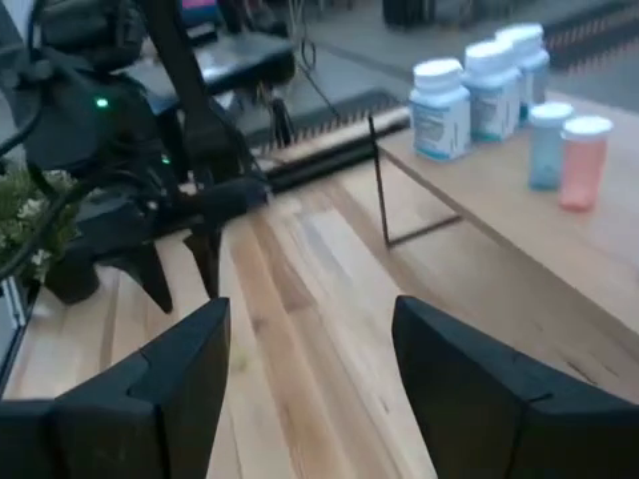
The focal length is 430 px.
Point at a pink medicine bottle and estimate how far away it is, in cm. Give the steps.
Position in the image: (585, 132)
Endpoints: (572, 209), (589, 116)
Size in pixels = sqrt((589 - 572)^2 + (209 - 116)^2) = 95 px
Real size ≈ 6.4 cm
Distance = focal length * real size / size in pixels = 430 * 6.4 / 95 = 29.0 cm
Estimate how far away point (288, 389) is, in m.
0.43
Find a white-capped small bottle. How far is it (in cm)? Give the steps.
Position in the image: (441, 108)
Endpoints: (439, 59), (439, 160)
Size in pixels = 160 - 59 = 101 px
Real size ≈ 8.9 cm
Distance = focal length * real size / size in pixels = 430 * 8.9 / 101 = 37.9 cm
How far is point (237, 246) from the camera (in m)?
0.66
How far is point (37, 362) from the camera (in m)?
0.58
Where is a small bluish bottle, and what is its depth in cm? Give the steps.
Position in the image: (550, 115)
Endpoints: (550, 189), (551, 103)
Size in pixels = sqrt((551 - 550)^2 + (189 - 103)^2) = 86 px
Real size ≈ 6.5 cm
Distance = focal length * real size / size in pixels = 430 * 6.5 / 86 = 32.5 cm
